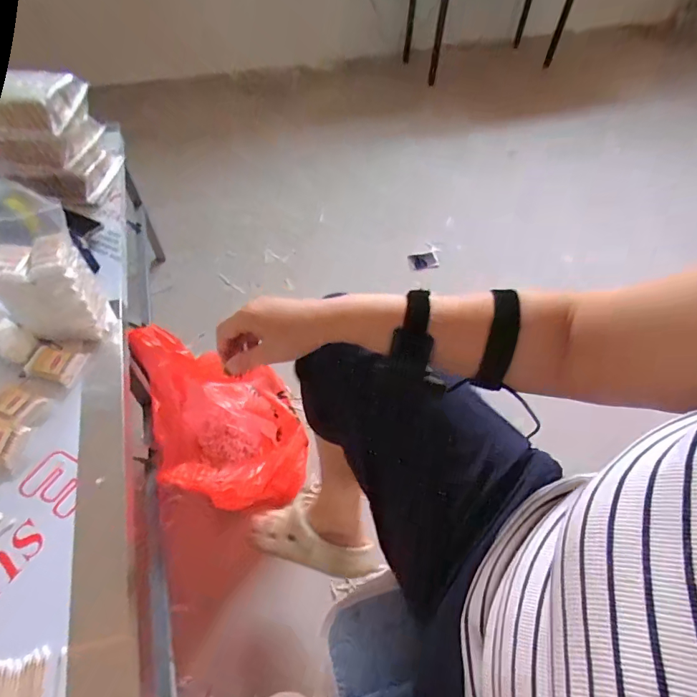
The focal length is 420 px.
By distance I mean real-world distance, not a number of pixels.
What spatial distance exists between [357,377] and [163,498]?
73.8 cm

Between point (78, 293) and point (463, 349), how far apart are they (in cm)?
60.5

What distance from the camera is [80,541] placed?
76.0 cm

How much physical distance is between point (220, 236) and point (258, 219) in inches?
6.48

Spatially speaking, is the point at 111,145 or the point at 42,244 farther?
the point at 111,145

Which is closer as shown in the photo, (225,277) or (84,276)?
(84,276)

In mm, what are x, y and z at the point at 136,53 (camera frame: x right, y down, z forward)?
(-766, -1064, 1521)

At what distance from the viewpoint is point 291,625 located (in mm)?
988

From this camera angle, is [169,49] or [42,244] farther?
[169,49]

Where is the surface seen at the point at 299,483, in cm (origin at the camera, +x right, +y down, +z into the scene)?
(-11.9, 32.7, 99.3)

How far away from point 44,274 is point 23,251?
7.8 cm

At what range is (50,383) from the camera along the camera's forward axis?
647 millimetres

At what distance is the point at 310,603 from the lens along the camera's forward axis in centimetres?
103.1

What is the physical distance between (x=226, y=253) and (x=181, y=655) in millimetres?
1197

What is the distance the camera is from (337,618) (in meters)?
0.480

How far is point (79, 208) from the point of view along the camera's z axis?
94.1 cm

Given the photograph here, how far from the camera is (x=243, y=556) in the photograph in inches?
40.49

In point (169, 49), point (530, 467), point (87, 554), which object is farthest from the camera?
point (169, 49)

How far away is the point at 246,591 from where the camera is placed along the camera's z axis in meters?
0.991

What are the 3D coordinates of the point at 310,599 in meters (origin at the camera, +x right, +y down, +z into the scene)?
(-0.096, 0.638, 1.037)

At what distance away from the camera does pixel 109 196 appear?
0.972 meters

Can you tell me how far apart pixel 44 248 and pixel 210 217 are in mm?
1093

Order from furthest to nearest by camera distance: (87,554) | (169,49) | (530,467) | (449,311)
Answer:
(169,49) → (87,554) → (530,467) → (449,311)
